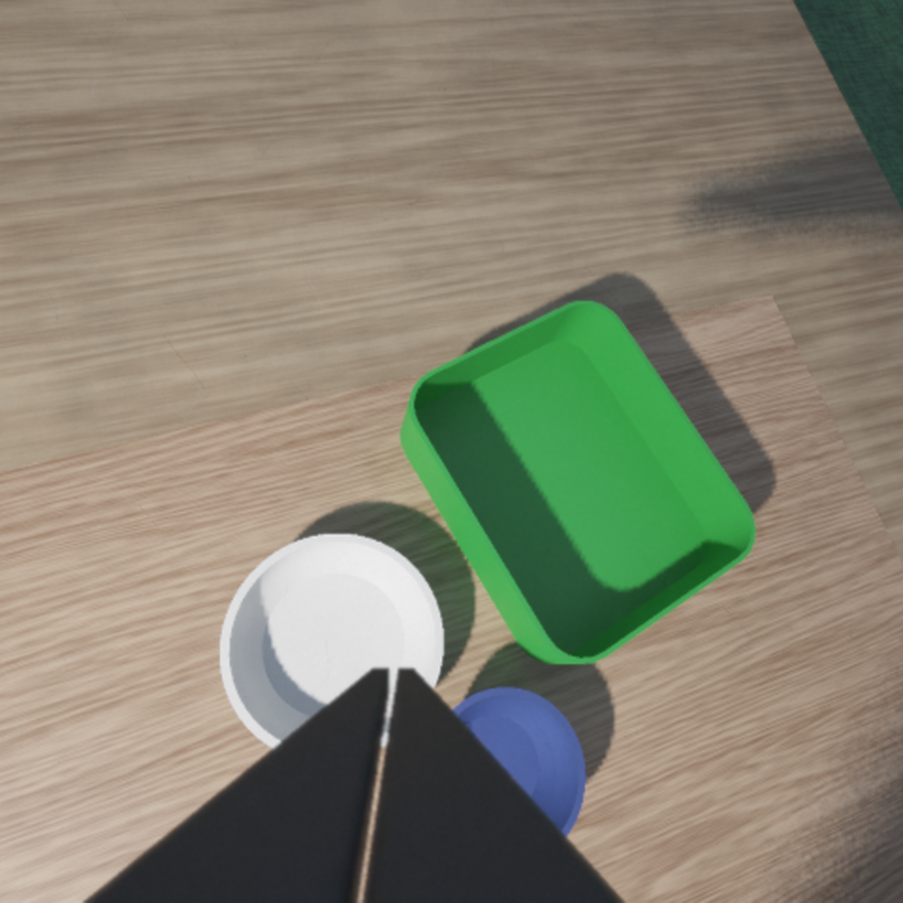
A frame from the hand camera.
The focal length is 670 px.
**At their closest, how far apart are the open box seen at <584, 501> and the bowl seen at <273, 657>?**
Approx. 32 mm.

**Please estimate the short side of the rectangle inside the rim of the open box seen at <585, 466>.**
Approx. 135 mm.

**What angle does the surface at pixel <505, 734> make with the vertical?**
Approx. 90°.

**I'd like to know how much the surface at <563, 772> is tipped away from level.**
Approx. 70°.

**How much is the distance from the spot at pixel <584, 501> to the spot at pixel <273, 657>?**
Approx. 195 mm.

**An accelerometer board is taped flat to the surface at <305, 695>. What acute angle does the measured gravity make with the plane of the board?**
Approx. 90°.

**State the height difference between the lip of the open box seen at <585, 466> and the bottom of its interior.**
Approx. 47 mm.

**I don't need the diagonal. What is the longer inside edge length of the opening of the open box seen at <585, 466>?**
Approx. 166 mm.

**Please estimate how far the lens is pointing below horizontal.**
Approx. 70°.

